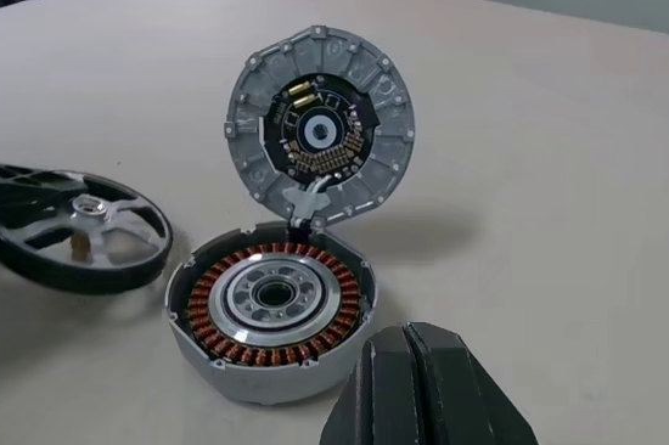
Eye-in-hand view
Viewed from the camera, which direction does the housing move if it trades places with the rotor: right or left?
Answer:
Left.
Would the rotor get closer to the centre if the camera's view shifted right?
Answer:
No.
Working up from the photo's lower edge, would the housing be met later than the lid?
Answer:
No.
